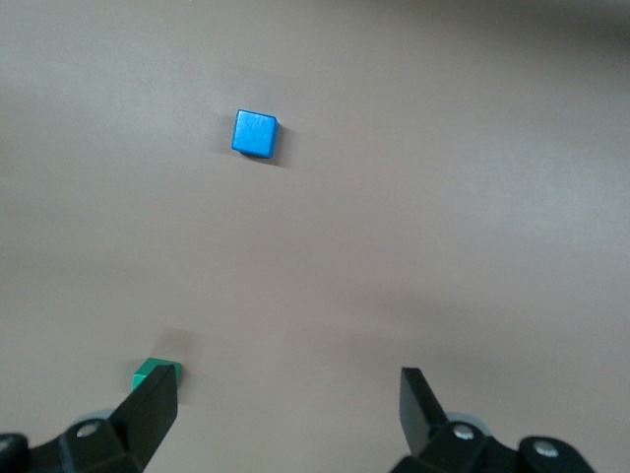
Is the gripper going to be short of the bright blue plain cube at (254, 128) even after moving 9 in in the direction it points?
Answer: Yes.
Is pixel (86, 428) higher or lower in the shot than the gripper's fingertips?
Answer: Lower.
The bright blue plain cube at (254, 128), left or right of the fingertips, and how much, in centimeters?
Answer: Left by 6.6 cm.
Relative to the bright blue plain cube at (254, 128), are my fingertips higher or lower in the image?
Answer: Lower.
